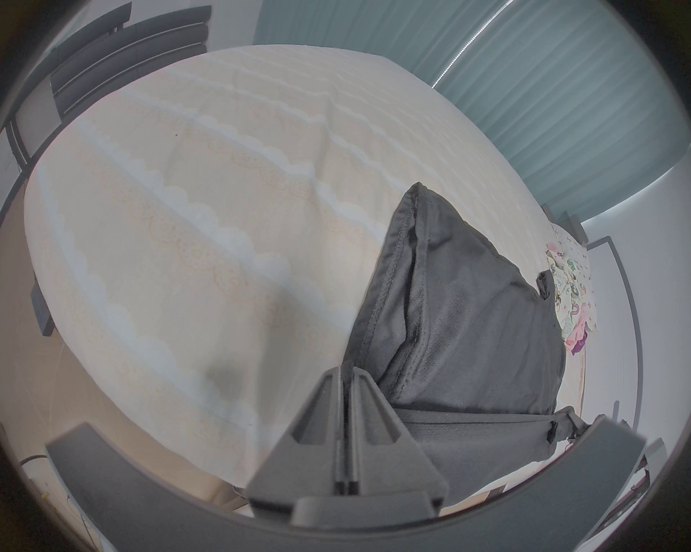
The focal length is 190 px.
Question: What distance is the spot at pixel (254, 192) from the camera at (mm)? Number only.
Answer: 116

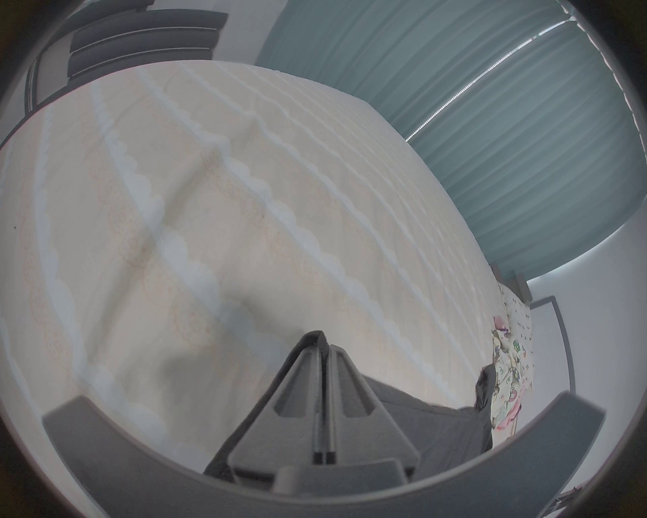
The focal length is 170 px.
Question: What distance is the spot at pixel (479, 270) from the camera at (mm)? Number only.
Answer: 566

